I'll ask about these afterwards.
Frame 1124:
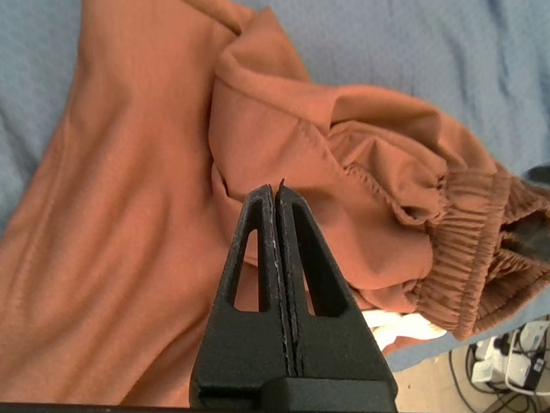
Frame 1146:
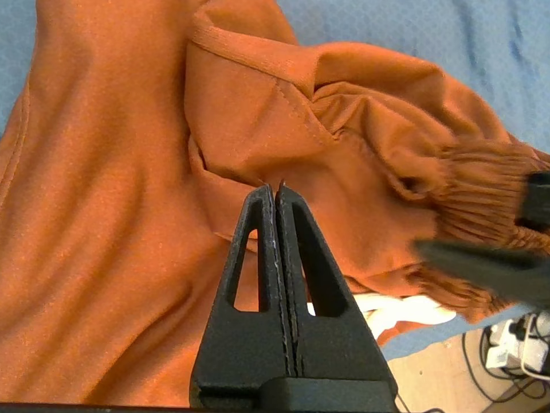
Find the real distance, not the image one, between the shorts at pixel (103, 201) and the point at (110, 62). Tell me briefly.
0.07 meters
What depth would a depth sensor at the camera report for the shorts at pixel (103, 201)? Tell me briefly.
That's 0.19 meters.
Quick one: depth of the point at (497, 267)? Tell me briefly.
That's 0.18 meters.
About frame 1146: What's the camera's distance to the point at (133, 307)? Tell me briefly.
I'd estimate 0.19 meters.
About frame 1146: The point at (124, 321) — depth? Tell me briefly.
It's about 0.19 meters away.
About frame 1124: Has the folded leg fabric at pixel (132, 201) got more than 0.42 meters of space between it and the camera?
No
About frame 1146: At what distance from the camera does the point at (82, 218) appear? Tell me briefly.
The camera is 0.18 meters from the point at (82, 218).
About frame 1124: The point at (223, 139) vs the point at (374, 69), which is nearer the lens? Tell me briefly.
The closer one is the point at (223, 139).
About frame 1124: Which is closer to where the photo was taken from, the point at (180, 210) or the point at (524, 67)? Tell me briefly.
The point at (180, 210) is nearer the lens.
